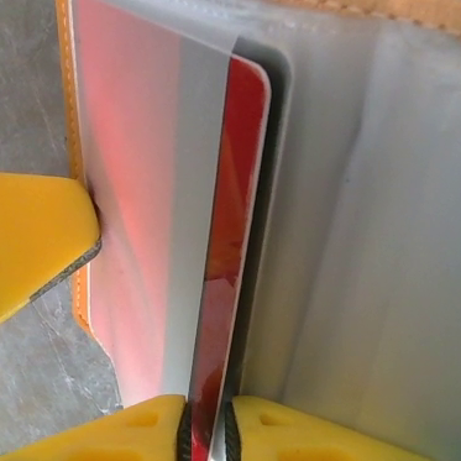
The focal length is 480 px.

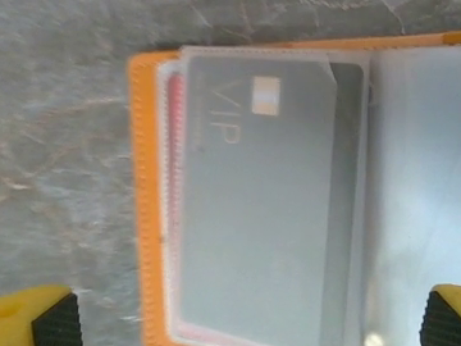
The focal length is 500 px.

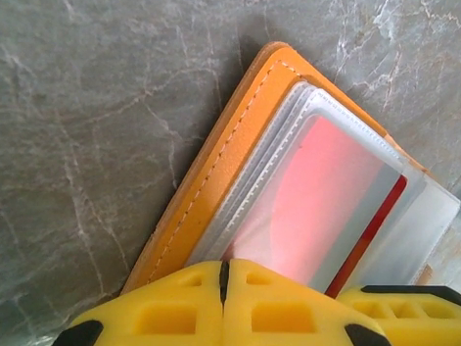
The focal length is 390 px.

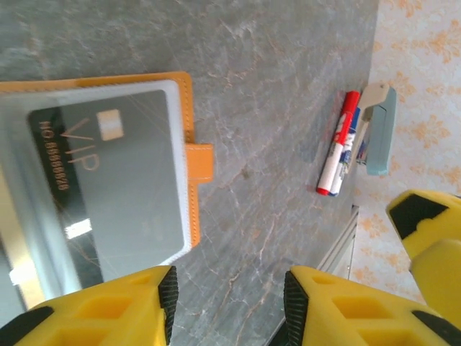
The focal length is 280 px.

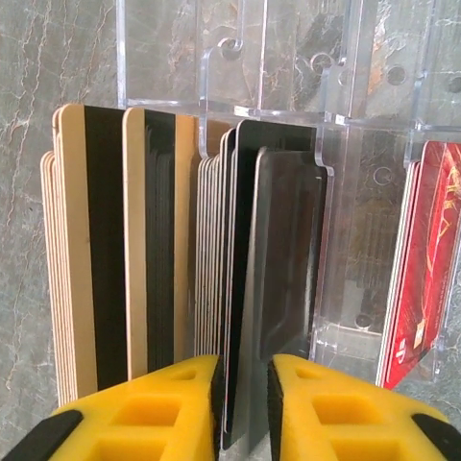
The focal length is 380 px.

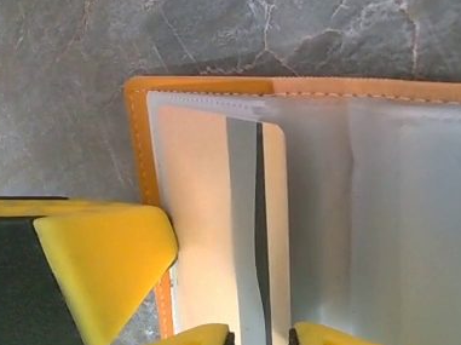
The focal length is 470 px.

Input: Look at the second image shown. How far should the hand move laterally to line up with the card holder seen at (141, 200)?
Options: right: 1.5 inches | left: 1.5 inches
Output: left: 1.5 inches
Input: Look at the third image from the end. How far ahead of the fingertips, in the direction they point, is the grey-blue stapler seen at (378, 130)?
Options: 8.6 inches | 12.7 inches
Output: 12.7 inches
